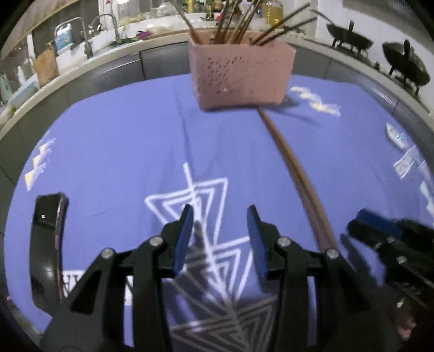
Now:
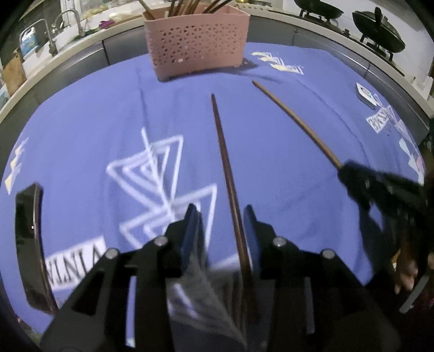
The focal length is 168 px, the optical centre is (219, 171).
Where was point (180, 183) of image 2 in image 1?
[223, 229]
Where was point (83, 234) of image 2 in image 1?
hidden
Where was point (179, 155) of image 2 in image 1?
[223, 200]
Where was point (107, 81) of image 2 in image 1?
[145, 98]
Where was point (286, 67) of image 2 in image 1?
[324, 106]
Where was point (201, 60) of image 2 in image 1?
[245, 95]
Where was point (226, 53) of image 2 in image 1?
[270, 89]
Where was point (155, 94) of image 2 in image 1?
[197, 125]
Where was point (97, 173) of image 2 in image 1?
[133, 202]
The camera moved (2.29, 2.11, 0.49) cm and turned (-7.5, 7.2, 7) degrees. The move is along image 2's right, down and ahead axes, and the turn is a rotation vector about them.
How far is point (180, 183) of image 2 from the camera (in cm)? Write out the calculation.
Same point in image 1: (223, 229)
Lens distortion: small
Corrected for the turn = (223, 229) rotated by (7.5, -7.2, -7) degrees = (208, 206)
Disparity in x = 208 - 180 = 28 px
Pixels from centre = 208 - 219 = -11 px
Depth = (focal length * move right - pixels from centre * move ahead) / disparity = (168 * 2.29 - (-11) * 0.49) / 28 = (384.72 - (-5.39)) / 28 = 390.11 / 28 = 13.9 cm
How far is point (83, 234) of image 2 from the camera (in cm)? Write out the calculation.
Same point in image 1: hidden, so can't triangulate
Depth by eye ≈ 10.5 cm
